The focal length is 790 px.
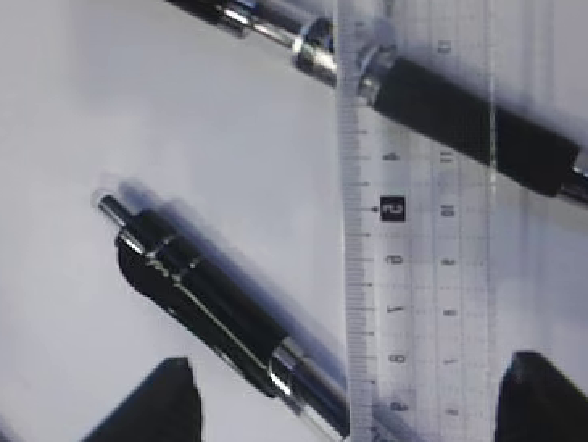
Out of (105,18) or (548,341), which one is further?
(105,18)

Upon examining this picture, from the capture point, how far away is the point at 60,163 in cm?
19.0

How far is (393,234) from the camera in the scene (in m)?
0.16

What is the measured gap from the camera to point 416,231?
6.21 inches

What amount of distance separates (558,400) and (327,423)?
0.257ft

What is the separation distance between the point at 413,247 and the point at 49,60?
0.09 m

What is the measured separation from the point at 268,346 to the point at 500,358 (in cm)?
4.9

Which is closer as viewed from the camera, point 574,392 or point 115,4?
point 574,392

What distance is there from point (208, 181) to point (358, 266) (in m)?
0.04

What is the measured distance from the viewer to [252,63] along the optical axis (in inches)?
6.60

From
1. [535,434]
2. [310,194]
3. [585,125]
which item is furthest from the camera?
[310,194]

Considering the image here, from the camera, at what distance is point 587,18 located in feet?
0.47

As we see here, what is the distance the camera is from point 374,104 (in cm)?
15.4

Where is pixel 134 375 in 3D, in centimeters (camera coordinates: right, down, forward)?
(-3.8, 3.7, 19.5)

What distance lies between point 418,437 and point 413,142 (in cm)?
6.0

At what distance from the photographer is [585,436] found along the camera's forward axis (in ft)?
0.29

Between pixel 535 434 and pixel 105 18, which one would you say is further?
pixel 105 18

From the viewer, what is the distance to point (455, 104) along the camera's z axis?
15.0 cm

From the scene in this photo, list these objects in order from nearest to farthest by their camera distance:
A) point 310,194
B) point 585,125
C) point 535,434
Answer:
point 535,434, point 585,125, point 310,194

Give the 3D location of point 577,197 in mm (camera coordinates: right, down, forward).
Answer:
(53, -4, 144)

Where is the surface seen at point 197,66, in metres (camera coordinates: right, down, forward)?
(-0.021, -0.033, 0.172)

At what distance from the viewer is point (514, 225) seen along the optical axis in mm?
155

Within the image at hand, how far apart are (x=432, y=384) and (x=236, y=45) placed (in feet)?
0.27
